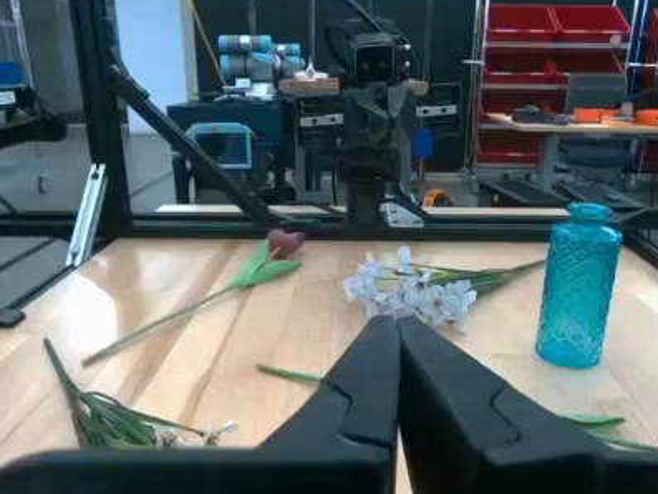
Operator: How far does the camera sit from the spot at (194, 83)?
Robot: About 16.6 ft
Operator: Which is nearest the camera out of the spot at (552, 169) and the spot at (516, 57)?
Robot: The spot at (552, 169)
Operator: What's the 3D distance the spot at (522, 257) to the spot at (159, 87)?
Robot: About 16.6 ft
